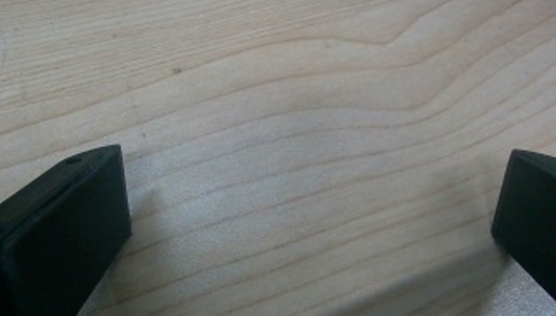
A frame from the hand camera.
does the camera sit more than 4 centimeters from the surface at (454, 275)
Yes.
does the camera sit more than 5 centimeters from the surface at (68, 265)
Yes.
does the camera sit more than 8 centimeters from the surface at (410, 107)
Yes.
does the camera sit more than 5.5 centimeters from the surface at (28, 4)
Yes.
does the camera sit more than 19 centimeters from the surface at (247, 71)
No.
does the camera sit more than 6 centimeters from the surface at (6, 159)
Yes.
